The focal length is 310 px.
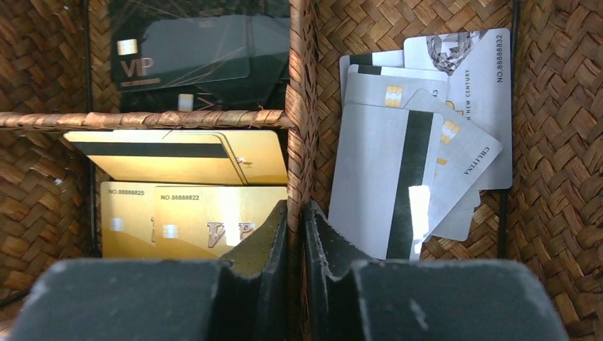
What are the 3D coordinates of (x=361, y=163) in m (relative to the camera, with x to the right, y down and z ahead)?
(0.036, -0.005, 0.182)

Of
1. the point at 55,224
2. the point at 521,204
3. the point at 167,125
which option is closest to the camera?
the point at 167,125

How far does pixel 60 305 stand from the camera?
3.1 centimetres

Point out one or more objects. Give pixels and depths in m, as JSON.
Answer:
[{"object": "basket", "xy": [555, 178], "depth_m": 0.129}]

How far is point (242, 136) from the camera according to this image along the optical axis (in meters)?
0.15

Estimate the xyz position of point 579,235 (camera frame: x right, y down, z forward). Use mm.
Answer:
(105, 24, 114)

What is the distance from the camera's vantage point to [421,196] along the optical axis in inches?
7.03

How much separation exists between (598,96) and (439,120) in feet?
0.23

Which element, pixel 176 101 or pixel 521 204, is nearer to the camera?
pixel 521 204

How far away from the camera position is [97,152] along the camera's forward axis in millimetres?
167

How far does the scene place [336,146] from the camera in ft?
0.60

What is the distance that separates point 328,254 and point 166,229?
5.51 inches

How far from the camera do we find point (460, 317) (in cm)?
3.0

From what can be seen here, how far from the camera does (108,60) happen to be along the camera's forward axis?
7.74 inches

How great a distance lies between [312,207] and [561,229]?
102 mm

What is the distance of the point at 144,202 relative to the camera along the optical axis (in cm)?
19.1

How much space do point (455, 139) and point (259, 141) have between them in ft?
0.36

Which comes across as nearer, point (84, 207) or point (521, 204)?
point (521, 204)
